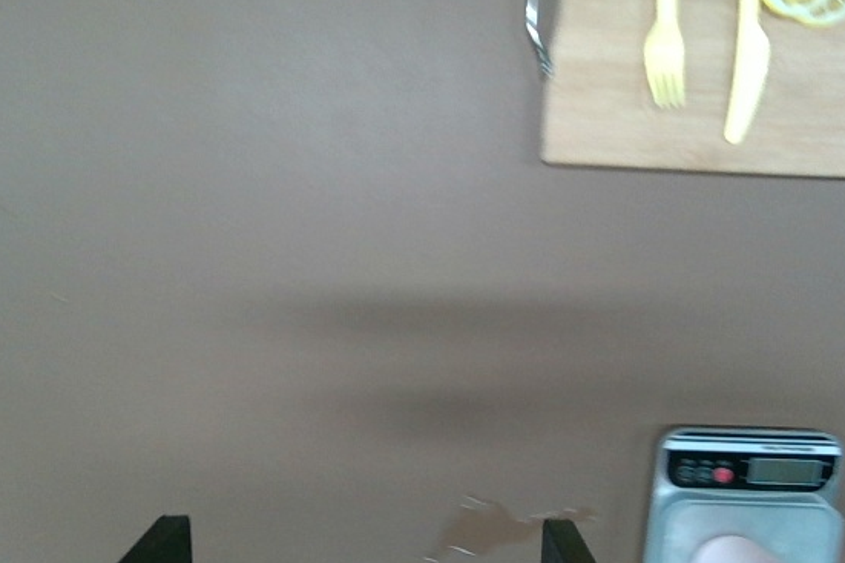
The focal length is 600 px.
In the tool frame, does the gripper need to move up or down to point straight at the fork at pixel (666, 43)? Up
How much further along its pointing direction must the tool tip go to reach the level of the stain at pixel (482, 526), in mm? 329 millimetres
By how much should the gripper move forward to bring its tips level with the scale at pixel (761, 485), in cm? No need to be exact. 30 centimetres
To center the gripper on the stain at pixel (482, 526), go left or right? Right
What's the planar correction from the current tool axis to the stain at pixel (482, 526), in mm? 74 millimetres to the right / 154 millimetres down
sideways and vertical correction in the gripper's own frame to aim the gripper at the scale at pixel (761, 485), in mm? 293 millimetres to the right / 106 millimetres down
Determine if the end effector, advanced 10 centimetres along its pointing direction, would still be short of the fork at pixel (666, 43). Yep
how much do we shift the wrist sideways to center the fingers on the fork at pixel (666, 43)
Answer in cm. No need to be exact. 19 centimetres to the right
